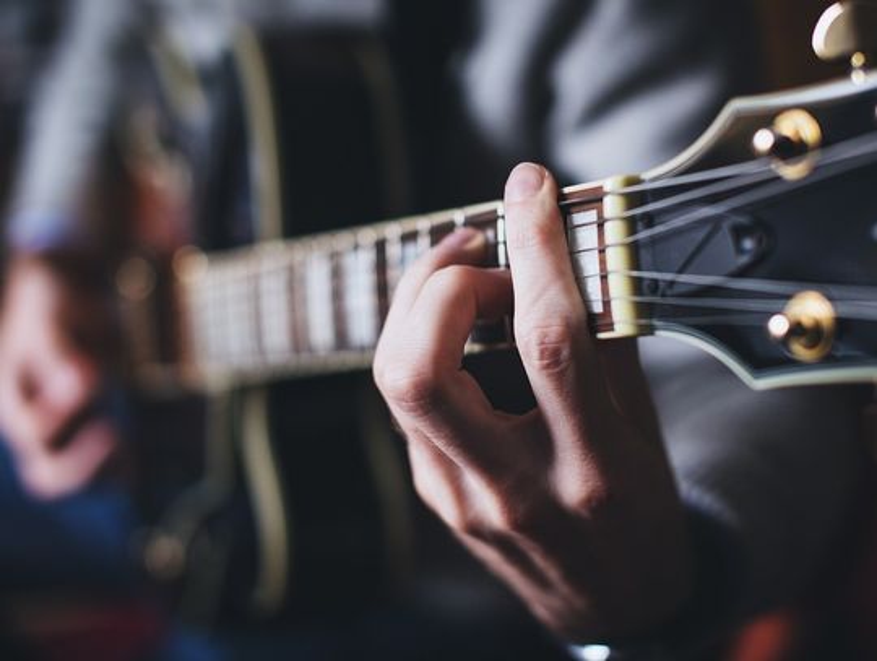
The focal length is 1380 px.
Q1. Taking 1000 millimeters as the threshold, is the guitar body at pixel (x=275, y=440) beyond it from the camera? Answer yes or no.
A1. No

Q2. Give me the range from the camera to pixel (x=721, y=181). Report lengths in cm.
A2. Somewhere near 30.2 centimeters.

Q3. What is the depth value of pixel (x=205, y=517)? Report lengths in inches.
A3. The depth is 26.0 inches.

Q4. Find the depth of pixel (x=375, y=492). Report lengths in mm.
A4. It's roughly 611 millimeters from the lens.

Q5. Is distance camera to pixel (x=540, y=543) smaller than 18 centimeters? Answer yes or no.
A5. No

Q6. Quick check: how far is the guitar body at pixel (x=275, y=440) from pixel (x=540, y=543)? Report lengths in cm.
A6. That's roughly 28.1 centimeters.

